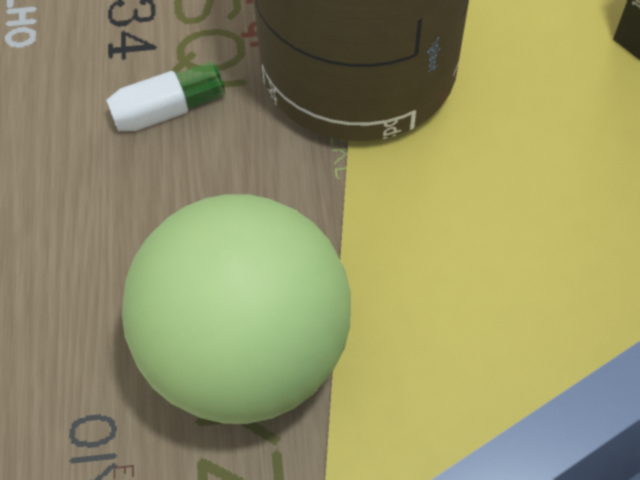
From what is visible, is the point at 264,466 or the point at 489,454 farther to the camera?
the point at 264,466

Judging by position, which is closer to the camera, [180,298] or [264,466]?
[180,298]

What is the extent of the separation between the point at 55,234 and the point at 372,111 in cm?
11.7

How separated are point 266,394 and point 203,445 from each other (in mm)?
49

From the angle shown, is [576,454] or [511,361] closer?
[576,454]

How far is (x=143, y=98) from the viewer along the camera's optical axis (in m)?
0.355

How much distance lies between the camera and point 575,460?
18.1cm

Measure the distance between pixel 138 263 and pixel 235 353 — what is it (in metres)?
0.040

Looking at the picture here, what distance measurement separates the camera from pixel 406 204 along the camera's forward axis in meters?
0.346

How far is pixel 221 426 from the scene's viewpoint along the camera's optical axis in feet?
1.021

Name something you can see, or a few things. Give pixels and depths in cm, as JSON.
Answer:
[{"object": "plug", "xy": [164, 96], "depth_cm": 35.5}]

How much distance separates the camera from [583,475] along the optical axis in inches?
8.14

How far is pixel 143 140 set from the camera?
36.3 centimetres

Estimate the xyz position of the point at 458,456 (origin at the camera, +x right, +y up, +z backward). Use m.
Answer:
(0.042, -0.066, -0.304)

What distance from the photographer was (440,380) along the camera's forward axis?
0.315 metres

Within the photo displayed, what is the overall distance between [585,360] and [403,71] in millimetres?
109

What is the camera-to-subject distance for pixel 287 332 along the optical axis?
0.264 m

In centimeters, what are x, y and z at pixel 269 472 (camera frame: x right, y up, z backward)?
(-1.5, -7.1, -30.4)
